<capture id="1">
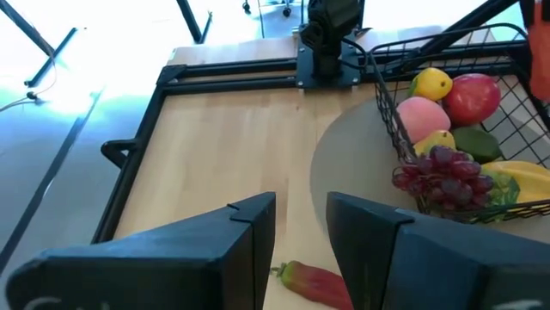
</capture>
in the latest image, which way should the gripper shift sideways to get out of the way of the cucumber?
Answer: Left
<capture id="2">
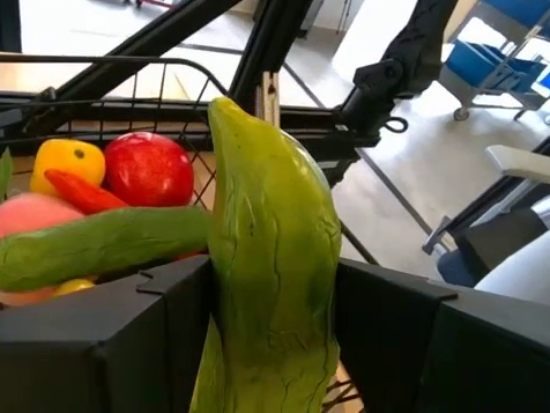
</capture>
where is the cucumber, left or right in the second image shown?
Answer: Left
